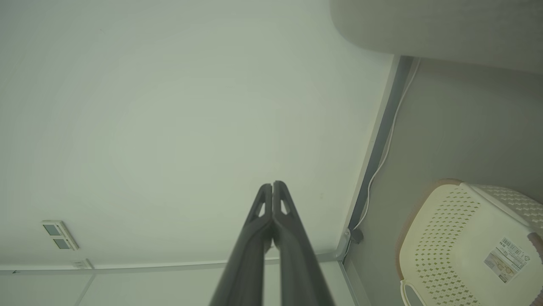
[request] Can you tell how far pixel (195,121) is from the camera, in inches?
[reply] 27.5 inches
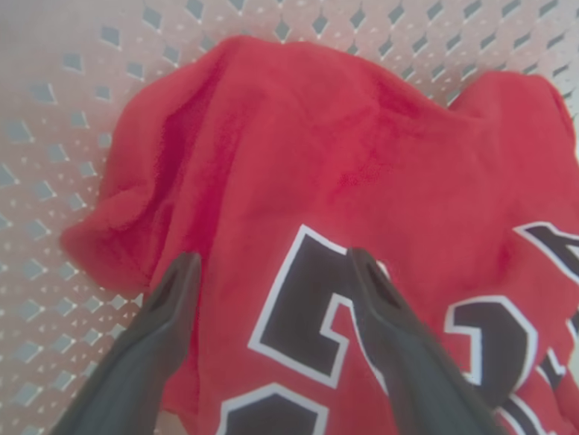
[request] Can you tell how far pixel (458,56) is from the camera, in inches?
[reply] 7.7 inches
